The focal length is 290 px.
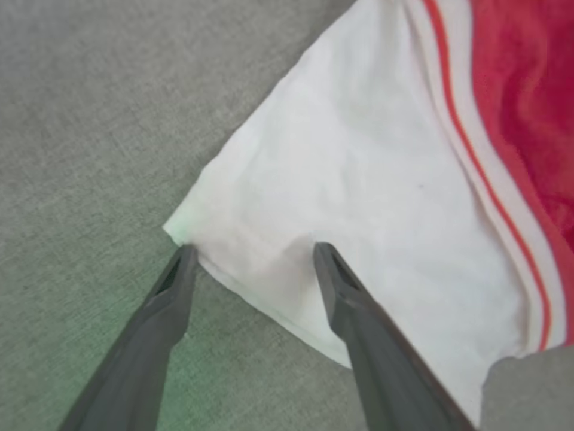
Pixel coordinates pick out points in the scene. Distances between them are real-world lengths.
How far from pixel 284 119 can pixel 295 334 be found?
0.311 ft

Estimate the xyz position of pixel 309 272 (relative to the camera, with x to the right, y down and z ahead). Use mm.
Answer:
(9, 25, 131)

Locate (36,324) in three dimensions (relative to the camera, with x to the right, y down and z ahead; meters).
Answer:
(-0.101, 0.044, 0.107)

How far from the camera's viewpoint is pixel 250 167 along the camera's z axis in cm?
12.8

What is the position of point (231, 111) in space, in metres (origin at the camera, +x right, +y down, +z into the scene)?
(-0.026, -0.048, 0.131)

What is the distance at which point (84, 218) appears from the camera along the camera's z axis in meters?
0.114

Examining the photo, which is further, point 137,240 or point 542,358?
point 542,358

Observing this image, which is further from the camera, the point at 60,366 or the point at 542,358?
the point at 542,358

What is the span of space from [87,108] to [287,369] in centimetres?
14.3

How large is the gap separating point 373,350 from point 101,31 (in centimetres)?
16.7

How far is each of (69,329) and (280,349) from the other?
8.7cm

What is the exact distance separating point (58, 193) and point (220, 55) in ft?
0.313

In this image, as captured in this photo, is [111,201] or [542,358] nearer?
[111,201]

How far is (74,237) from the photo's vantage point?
0.112m

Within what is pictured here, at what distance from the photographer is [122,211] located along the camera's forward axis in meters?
0.117

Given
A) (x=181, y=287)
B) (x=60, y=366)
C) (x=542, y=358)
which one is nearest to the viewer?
(x=181, y=287)

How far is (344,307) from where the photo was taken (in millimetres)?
79

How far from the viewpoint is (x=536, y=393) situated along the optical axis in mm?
164

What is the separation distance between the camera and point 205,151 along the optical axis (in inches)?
4.99

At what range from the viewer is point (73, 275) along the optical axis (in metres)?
0.111

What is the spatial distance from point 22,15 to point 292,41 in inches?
5.05

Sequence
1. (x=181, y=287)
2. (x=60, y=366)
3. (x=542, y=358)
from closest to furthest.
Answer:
(x=181, y=287)
(x=60, y=366)
(x=542, y=358)

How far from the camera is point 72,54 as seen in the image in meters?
0.120
